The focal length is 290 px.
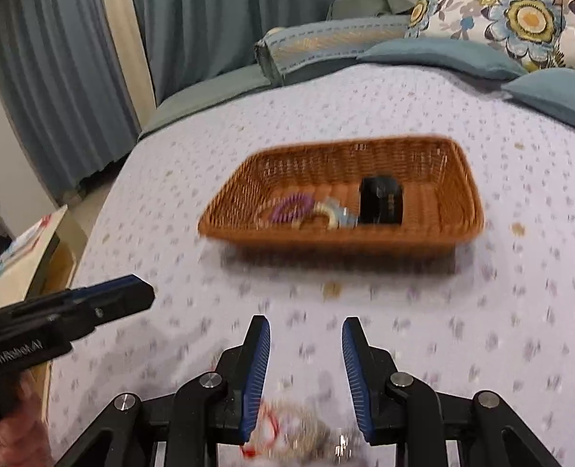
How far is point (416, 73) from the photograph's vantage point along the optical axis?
728 millimetres

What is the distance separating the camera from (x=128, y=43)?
1.551 meters

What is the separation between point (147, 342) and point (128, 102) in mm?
2166

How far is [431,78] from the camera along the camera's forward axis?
0.674 m

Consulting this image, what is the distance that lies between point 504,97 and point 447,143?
471 mm

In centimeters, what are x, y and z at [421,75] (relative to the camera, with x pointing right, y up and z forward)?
(37.8, 46.7, 69.4)

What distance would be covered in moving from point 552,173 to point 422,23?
3.122 feet

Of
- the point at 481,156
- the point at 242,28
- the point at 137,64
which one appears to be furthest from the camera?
the point at 242,28

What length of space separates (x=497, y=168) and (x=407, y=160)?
0.165 metres

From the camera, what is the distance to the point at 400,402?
67 millimetres

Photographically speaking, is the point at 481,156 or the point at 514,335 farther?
the point at 481,156

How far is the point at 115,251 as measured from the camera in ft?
1.364

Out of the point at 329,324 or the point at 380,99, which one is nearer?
the point at 329,324

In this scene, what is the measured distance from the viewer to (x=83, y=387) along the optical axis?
0.758ft

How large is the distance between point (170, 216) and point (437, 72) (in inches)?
31.57

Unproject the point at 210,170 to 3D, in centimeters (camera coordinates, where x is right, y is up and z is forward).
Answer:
(-15.3, 12.7, 56.1)

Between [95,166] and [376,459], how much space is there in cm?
259.7

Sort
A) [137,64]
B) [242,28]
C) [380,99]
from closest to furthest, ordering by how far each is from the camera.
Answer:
[380,99] < [137,64] < [242,28]

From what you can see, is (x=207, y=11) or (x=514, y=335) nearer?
(x=514, y=335)

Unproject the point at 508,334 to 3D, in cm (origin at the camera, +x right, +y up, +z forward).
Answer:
(17.9, -8.0, 17.7)

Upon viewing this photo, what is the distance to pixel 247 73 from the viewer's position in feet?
5.336

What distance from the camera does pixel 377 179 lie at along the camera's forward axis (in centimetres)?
24.7

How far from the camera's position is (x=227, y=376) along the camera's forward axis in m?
0.081
